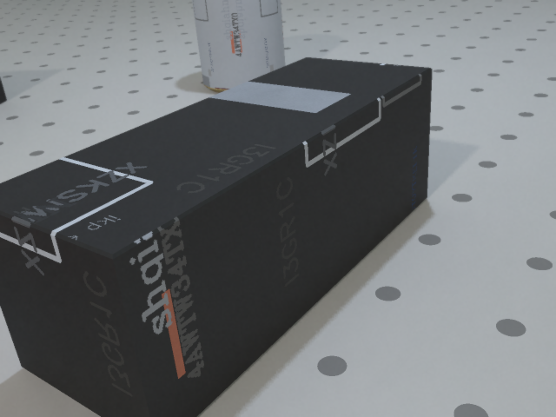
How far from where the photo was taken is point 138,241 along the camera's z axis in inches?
5.88

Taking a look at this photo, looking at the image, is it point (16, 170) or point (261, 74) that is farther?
point (261, 74)

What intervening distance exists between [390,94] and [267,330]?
0.109 metres

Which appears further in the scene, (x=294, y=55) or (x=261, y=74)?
(x=294, y=55)

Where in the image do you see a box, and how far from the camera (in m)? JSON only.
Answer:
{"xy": [207, 232], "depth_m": 0.170}

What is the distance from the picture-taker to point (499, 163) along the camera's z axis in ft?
1.107

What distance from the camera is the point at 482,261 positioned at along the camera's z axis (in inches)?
9.84

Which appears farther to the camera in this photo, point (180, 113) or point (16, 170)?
point (16, 170)

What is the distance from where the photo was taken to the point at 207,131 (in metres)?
0.219

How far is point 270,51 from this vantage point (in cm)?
49.6

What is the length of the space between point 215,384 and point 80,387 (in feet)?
0.139

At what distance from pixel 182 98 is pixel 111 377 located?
365 mm

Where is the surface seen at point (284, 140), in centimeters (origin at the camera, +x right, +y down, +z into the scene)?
(0.2, -2.3, 20.5)

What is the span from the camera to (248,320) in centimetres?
19.6

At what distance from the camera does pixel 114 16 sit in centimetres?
97.2

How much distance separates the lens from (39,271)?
0.170 m

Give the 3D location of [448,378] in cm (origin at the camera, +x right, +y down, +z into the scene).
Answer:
(5.5, 5.5, 19.2)

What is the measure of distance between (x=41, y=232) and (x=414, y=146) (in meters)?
0.177
